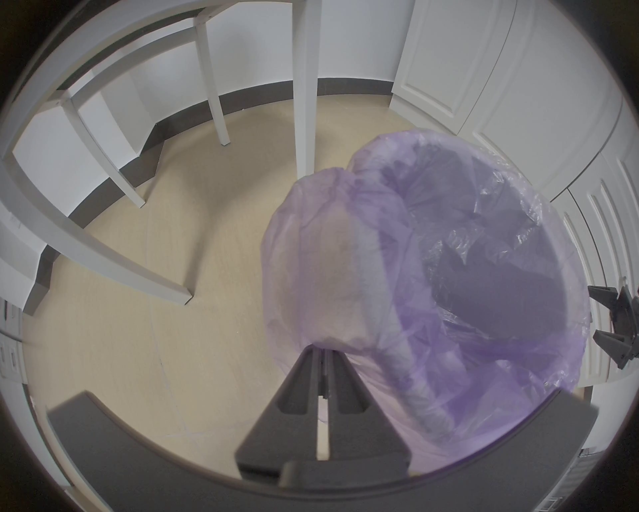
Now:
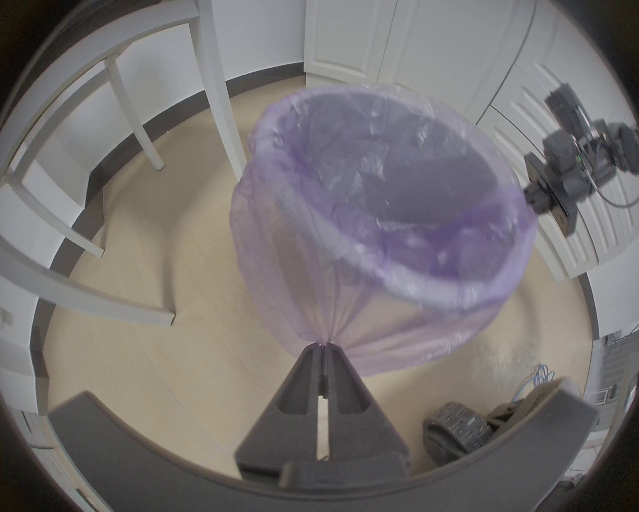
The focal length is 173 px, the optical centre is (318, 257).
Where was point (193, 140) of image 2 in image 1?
[265, 126]
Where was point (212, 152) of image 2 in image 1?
[281, 146]
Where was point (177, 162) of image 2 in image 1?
[244, 144]
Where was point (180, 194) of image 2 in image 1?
[237, 178]
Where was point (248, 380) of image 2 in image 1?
[240, 388]
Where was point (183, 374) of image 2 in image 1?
[178, 354]
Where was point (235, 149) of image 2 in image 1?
[307, 155]
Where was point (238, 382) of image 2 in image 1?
[229, 385]
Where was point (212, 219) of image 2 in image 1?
[260, 216]
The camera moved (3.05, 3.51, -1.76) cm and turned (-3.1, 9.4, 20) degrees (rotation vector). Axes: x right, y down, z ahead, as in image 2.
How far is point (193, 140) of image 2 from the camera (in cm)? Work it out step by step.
Same point in image 1: (265, 126)
Lens distortion: too large to triangulate
Depth ≈ 45.6 cm
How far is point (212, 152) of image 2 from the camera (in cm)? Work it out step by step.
Same point in image 1: (281, 146)
Lens distortion: too large to triangulate
Depth ≈ 42.7 cm
